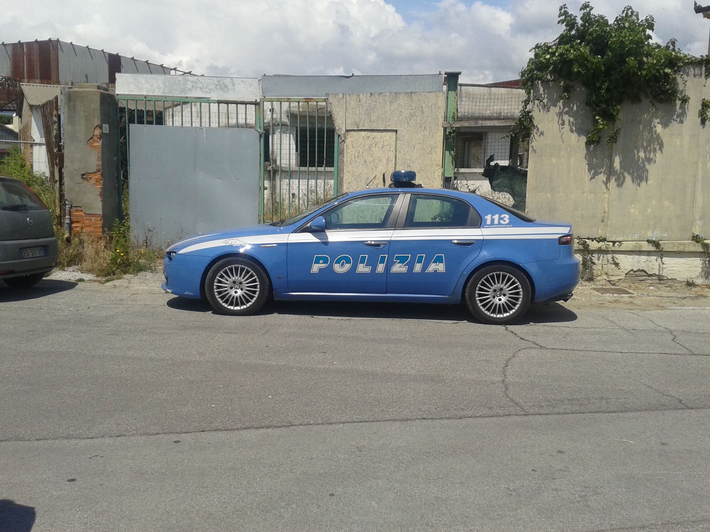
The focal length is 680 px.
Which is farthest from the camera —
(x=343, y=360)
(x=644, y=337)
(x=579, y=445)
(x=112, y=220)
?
(x=112, y=220)

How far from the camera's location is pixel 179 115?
1703cm

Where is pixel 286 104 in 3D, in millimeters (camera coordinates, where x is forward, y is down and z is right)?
(14086, -3355, -1428)

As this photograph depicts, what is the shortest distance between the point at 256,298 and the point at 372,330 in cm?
141

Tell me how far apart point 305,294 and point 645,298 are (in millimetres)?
5097

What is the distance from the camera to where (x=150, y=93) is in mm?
23047

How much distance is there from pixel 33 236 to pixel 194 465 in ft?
19.5

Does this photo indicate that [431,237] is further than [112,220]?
No

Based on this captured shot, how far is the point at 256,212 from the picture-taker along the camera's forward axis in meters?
11.8

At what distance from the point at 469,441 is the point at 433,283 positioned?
133 inches

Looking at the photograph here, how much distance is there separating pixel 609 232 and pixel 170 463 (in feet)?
27.9

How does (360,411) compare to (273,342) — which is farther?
(273,342)

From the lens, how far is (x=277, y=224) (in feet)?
26.7

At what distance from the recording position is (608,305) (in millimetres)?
9148

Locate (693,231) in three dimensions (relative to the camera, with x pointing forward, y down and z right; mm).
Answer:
(10430, -538, 5217)

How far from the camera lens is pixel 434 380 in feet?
18.4

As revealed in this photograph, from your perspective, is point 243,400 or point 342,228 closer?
point 243,400

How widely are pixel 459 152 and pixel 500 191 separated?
6.65 ft

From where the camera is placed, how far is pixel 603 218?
10.6 meters

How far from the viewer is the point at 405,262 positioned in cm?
759

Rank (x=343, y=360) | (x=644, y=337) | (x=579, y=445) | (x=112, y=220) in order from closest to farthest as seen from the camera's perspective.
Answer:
(x=579, y=445)
(x=343, y=360)
(x=644, y=337)
(x=112, y=220)

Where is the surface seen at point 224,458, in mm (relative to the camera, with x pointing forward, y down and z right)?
(4059, 1152, -782)

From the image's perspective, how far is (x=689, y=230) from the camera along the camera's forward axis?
10438 millimetres
